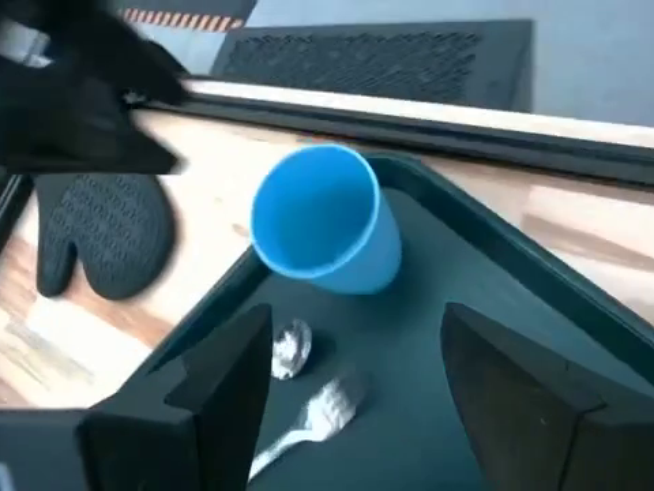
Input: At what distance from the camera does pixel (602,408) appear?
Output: It's about 5.9 centimeters away.
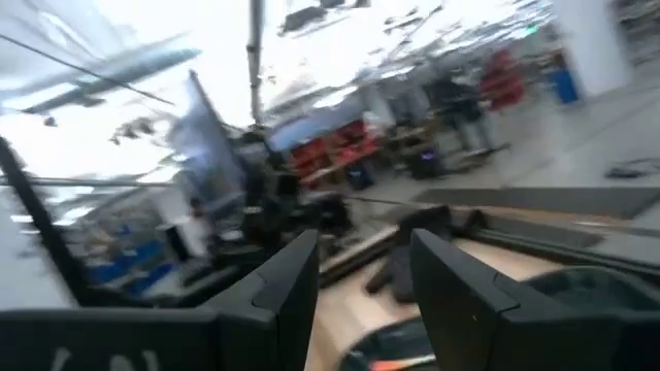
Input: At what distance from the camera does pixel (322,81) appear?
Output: It's about 485.1 centimeters away.
